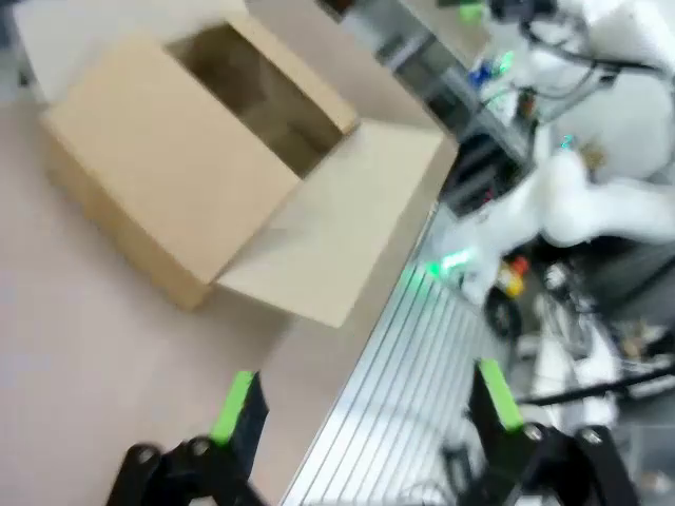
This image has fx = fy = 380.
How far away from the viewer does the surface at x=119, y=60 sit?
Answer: Approx. 29.0 cm
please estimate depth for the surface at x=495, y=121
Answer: Approx. 157.2 cm
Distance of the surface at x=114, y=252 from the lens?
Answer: Approx. 37.2 cm
